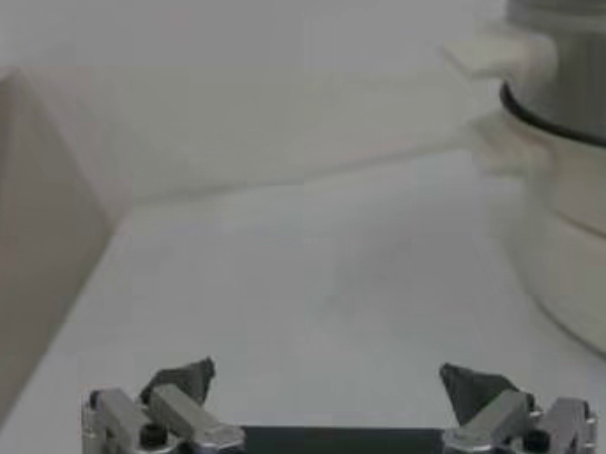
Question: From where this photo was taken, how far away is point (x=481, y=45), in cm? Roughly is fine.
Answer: Approx. 32cm.

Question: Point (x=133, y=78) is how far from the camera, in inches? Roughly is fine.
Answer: Approx. 26in.

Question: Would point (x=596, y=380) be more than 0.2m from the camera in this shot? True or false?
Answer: True.

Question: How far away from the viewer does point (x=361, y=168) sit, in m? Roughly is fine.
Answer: Approx. 0.69m.

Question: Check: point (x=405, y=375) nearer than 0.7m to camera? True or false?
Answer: True.

